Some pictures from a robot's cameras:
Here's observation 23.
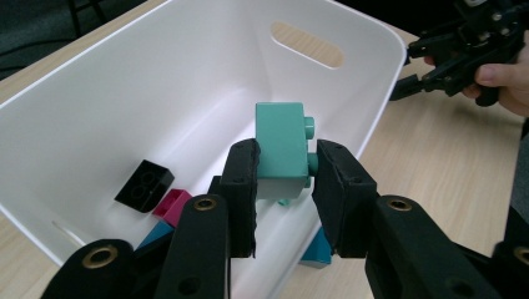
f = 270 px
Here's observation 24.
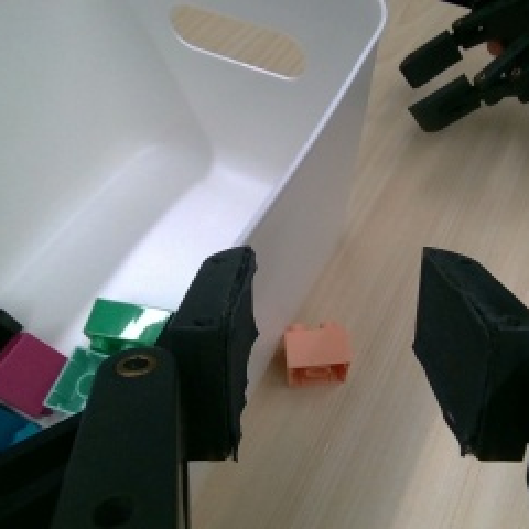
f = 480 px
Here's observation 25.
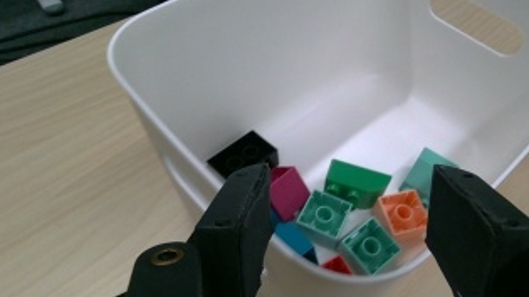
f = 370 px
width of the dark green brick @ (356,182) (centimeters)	2.8
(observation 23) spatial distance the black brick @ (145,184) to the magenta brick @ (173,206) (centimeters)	4.1
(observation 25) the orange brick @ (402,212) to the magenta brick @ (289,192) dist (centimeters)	8.4
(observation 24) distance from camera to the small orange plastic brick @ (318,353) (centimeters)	23.9
